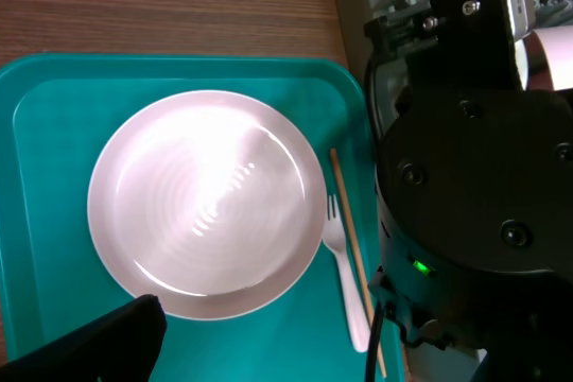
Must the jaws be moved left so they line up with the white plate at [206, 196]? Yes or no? Yes.
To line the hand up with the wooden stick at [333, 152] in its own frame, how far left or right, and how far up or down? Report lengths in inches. Right by 0.2 inches; down by 1.7 inches.
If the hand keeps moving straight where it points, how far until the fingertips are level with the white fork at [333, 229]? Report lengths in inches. Approximately 8.3 inches.
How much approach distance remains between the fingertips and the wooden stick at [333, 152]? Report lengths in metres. Approximately 0.252 metres.
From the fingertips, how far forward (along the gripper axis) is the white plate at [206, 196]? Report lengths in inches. Approximately 7.4 inches.
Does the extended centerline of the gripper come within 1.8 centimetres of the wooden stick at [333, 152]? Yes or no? No.
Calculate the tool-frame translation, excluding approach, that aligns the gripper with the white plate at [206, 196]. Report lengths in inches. Left by 4.1 inches; down by 2.4 inches.
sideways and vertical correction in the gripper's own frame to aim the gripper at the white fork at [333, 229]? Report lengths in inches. Right by 0.2 inches; down by 4.2 inches.
